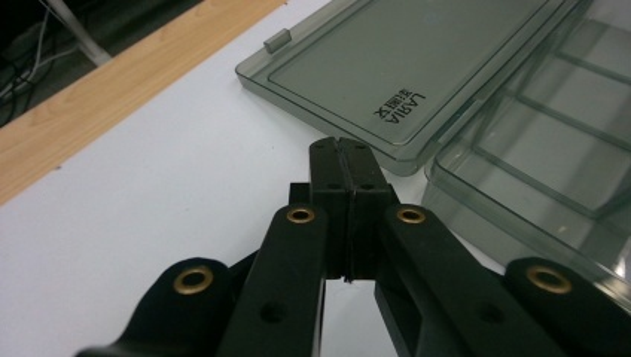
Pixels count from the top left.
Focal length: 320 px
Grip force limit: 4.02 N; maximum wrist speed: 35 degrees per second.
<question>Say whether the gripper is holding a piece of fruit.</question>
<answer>No, it isn't.</answer>
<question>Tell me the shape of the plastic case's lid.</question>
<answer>It is a flat rectangle with rounded corners.</answer>
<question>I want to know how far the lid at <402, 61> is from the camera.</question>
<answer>Maybe 0.213m.</answer>
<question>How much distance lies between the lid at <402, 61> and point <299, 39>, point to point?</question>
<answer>About 0.076m, straight-line.</answer>
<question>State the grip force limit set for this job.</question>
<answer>4.02 N</answer>
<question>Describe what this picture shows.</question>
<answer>A black gripper with closed jaws is held over a white surface beside an open, see-through grey plastic case with compartments.</answer>
